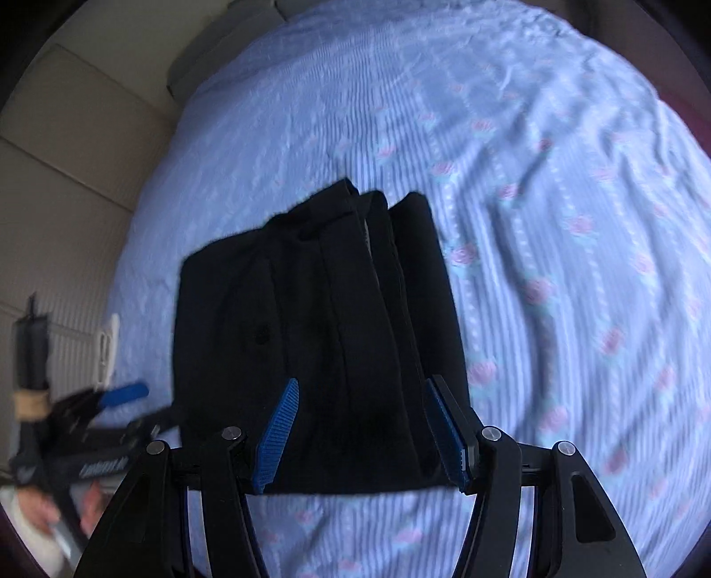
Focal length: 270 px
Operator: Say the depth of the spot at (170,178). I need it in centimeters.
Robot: 66.8 cm
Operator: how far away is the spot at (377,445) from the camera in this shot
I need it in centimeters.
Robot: 17.1 cm
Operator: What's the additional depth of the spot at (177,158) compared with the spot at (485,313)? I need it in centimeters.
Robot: 54.6 cm
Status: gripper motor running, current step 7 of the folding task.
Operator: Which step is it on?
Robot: It is on step 7.
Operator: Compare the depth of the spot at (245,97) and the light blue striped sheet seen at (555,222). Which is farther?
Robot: the spot at (245,97)
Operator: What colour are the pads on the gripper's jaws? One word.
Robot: Blue
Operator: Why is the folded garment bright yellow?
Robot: The folded garment is actually black or very dark, not bright yellow.
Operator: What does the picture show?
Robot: A dark folded piece of clothing lies on a patterned bed sheet, with black gripper jaws in front and another gripper and a hand at the left.
